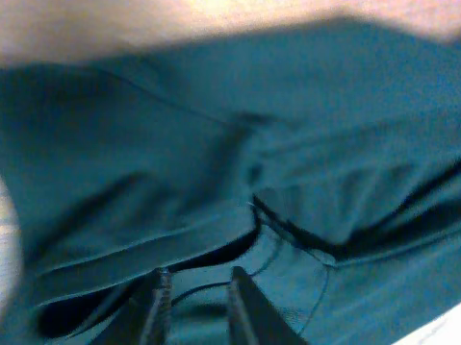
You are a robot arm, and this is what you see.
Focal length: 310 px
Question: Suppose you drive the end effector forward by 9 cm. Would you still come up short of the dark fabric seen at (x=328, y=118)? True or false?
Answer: true

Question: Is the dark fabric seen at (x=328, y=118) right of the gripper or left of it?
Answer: right

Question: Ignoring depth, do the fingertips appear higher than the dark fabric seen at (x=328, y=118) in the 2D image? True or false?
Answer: false

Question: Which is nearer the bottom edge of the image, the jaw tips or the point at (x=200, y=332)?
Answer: the point at (x=200, y=332)

